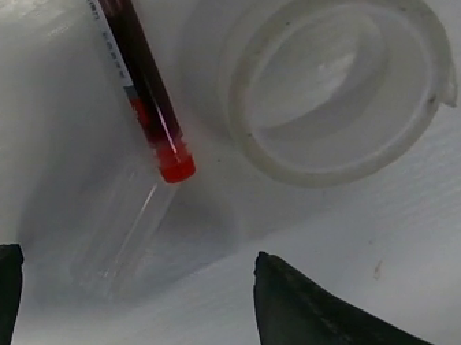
fingertip-to-red pen at column 108, row 21 lateral offset	left 5 mm
end effector to the red pen at column 108, row 21 axial	30 mm
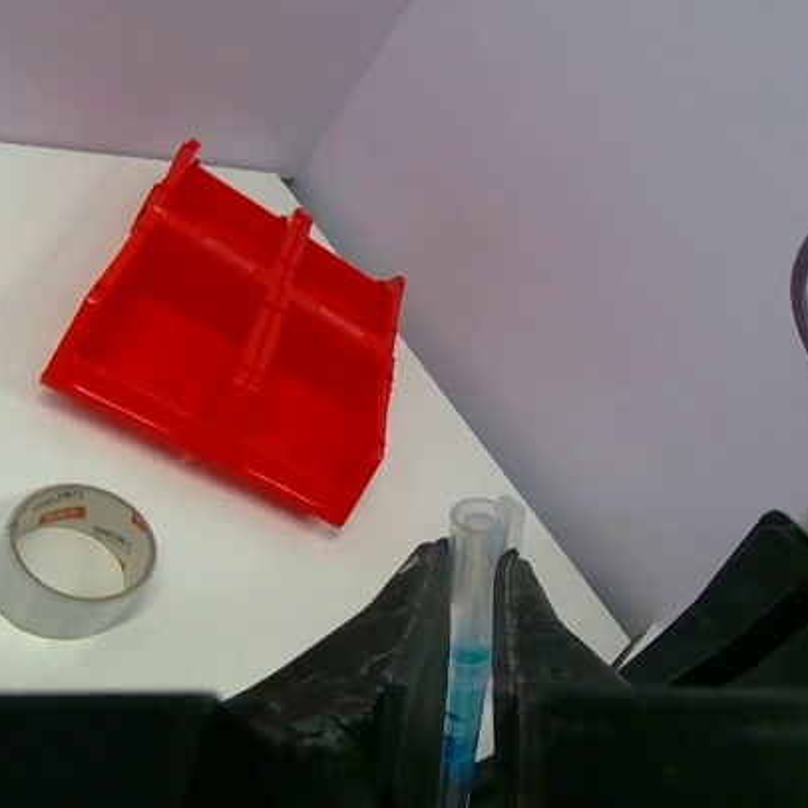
fingertip-to-silvery tape roll at column 70, row 562 lateral offset	left 270 mm
end effector to the silvery tape roll at column 70, row 562 axial	190 mm
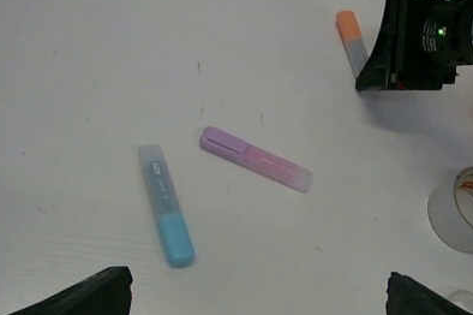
fingertip-to-blue tube at column 167, row 221 lateral offset	left 90 mm
end effector to the blue tube at column 167, row 221 axial	184 mm
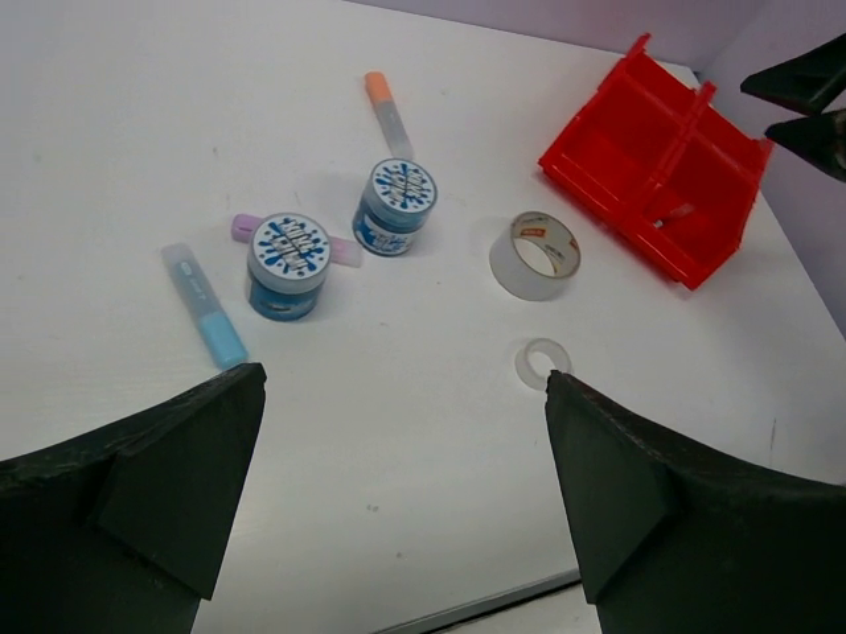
fingertip-to-tub at column 288, row 264 lateral offset	left 97 mm
end effector to the tub at column 288, row 264 axial	199 mm
